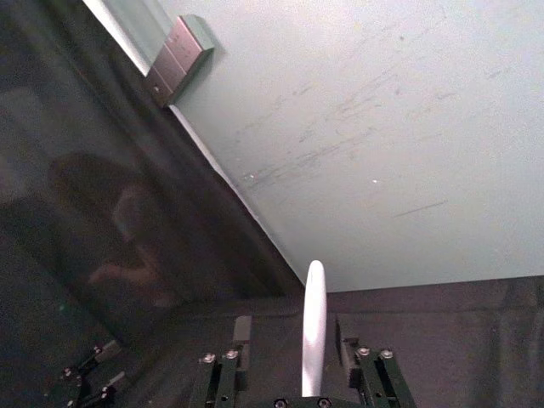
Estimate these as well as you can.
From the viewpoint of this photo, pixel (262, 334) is 50.3 centimeters away.
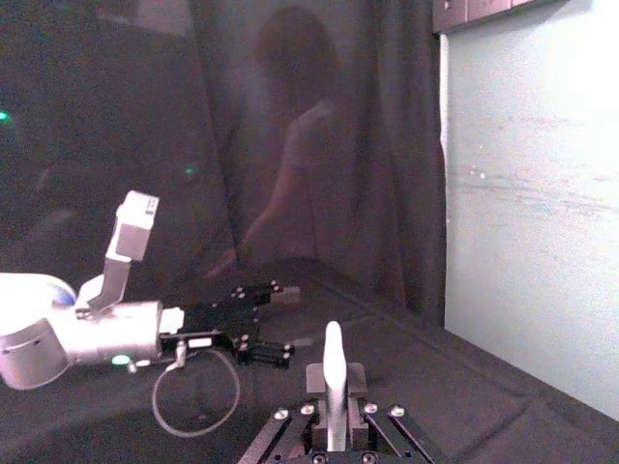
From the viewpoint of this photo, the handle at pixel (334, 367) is 14.7 centimeters away.
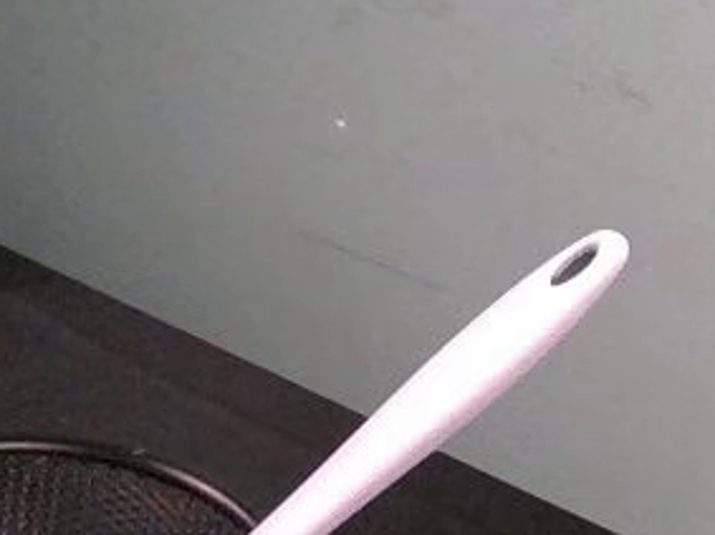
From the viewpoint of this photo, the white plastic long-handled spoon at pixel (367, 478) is 18.3 centimeters away.
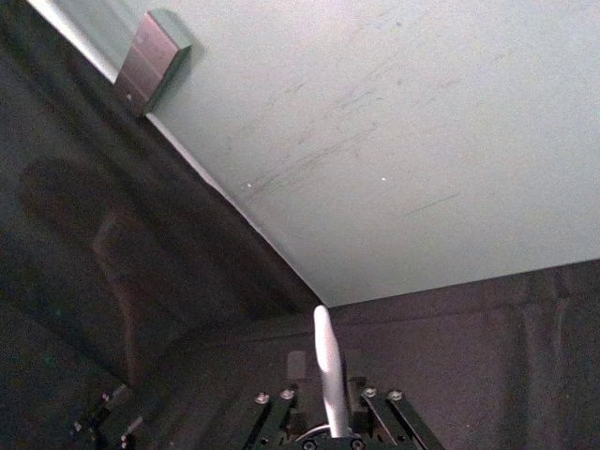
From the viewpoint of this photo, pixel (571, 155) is 55.4 centimeters away.
